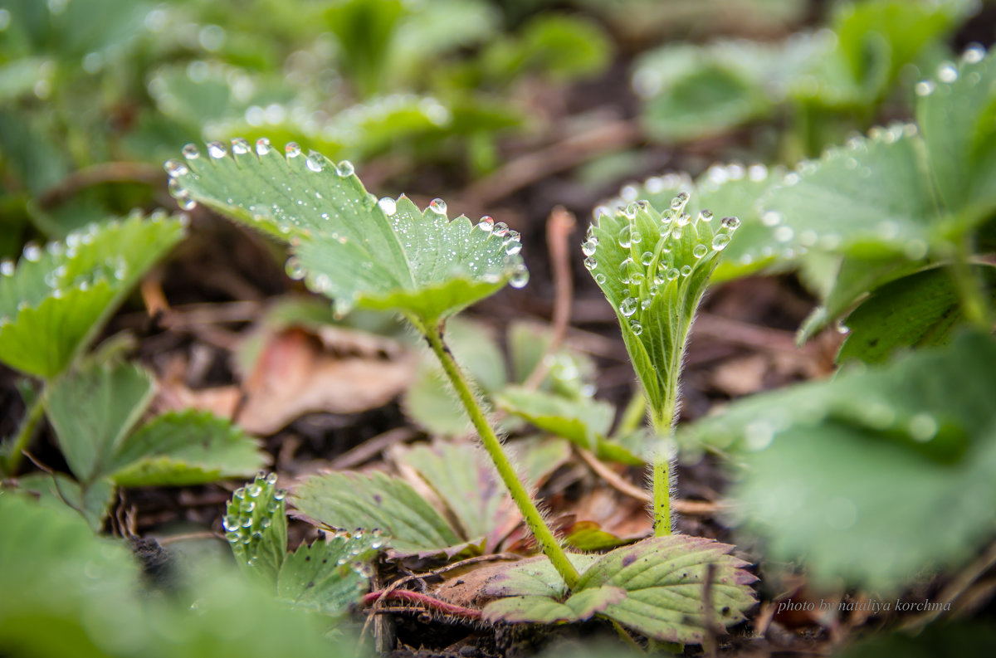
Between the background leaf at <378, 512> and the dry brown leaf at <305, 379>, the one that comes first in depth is the background leaf.
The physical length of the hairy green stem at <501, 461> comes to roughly 3.2 centimetres.
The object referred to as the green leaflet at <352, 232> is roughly 3.8 centimetres long.
